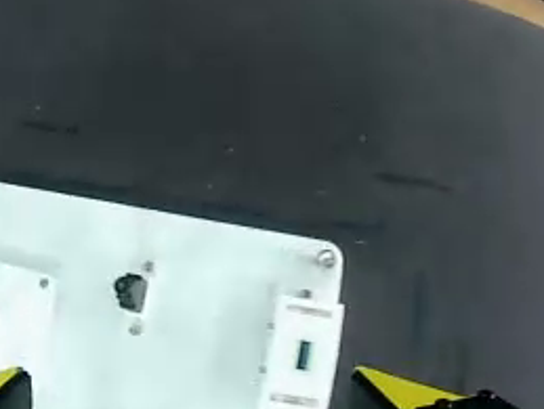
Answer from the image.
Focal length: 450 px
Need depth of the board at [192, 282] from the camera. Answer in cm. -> 21.1 cm
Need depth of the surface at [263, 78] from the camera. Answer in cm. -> 26.6 cm
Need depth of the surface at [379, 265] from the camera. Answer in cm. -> 23.5 cm
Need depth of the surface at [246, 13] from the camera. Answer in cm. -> 28.3 cm
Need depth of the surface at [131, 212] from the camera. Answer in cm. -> 22.0 cm
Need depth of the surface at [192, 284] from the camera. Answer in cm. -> 21.1 cm
